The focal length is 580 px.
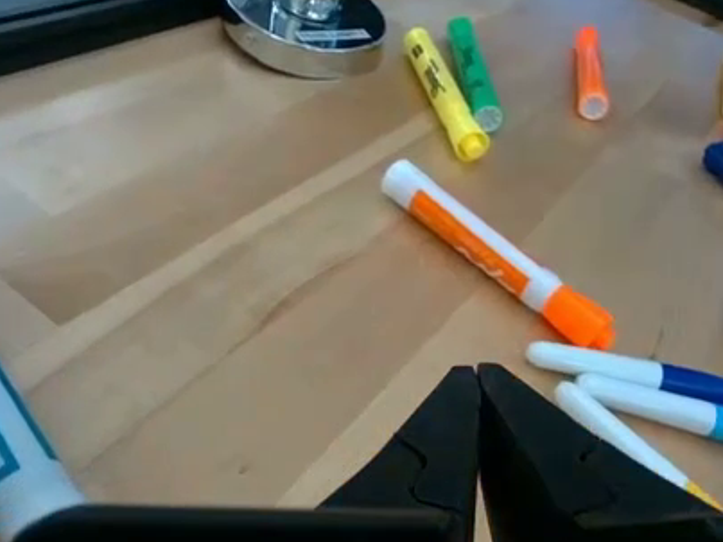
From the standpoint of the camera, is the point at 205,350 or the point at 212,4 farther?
the point at 212,4

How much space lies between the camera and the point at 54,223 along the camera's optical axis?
241 millimetres

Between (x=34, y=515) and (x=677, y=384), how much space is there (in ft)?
0.71

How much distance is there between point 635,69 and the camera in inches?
18.61

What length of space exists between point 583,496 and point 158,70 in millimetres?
338

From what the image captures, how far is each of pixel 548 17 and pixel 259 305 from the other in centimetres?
43.4

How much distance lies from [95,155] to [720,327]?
30.3 centimetres

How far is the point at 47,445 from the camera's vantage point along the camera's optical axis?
0.16m

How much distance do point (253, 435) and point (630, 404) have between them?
0.14 metres

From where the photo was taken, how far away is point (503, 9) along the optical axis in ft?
1.67

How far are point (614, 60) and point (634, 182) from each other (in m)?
0.19

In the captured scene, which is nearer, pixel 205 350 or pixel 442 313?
pixel 205 350

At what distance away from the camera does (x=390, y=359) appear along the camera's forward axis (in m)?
0.22

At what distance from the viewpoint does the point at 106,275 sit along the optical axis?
0.23 metres

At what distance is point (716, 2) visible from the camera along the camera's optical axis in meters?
0.61

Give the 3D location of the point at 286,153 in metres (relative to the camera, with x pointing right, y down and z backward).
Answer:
(-0.038, -0.060, -0.302)

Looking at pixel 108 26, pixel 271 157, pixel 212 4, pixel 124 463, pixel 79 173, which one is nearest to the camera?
pixel 124 463

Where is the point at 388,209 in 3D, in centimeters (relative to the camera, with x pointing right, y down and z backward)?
(1.4, -3.0, -28.3)

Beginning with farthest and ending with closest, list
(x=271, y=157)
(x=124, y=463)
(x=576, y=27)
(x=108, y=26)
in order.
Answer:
(x=576, y=27) > (x=108, y=26) > (x=271, y=157) > (x=124, y=463)

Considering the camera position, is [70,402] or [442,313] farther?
[442,313]

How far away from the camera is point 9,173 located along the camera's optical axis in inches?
10.17

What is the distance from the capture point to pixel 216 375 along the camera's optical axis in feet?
0.67

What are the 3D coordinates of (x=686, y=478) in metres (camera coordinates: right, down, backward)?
(0.112, 0.071, -0.188)
